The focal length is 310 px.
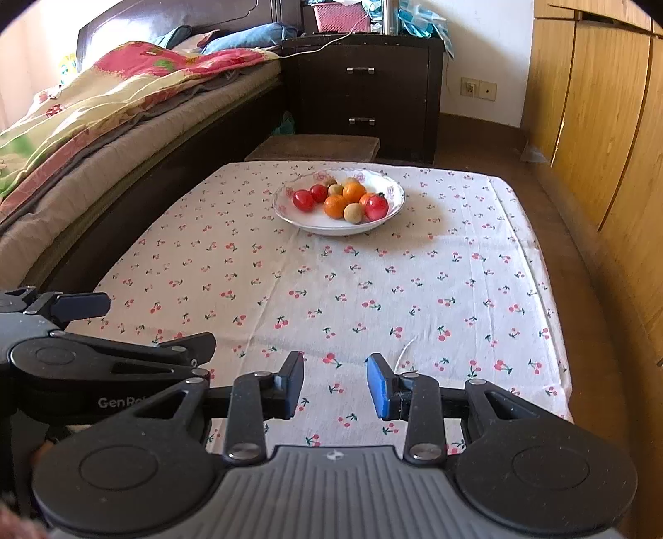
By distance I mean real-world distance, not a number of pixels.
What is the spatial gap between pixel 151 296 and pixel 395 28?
109.3cm

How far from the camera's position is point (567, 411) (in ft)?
0.668

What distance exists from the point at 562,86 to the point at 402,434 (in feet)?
3.968

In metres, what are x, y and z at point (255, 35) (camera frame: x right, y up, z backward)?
(-0.289, 0.931, -0.825)

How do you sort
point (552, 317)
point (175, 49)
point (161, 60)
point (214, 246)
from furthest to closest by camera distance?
point (175, 49) → point (161, 60) → point (214, 246) → point (552, 317)

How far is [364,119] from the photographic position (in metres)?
0.998

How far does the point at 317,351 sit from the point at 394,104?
0.987m

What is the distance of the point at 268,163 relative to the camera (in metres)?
0.592

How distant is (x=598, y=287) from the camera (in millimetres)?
610

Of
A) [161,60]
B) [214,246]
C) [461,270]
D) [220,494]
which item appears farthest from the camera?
[161,60]

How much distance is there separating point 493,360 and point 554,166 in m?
1.029

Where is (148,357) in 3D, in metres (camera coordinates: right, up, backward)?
(-0.082, -0.030, -0.117)

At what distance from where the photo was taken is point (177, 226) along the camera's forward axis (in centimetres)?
43.7

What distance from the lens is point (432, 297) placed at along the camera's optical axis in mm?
318

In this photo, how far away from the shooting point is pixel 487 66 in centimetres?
100.1

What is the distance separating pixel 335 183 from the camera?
46.0cm

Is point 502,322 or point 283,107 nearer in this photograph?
point 502,322

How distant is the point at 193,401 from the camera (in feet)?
0.238

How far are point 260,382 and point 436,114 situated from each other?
1.115 meters

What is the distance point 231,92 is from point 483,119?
116.1cm

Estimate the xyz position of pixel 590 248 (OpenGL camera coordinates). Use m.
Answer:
(0.739, 0.116, -0.656)

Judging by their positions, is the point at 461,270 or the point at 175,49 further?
the point at 175,49

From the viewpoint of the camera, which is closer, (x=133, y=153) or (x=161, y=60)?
(x=133, y=153)
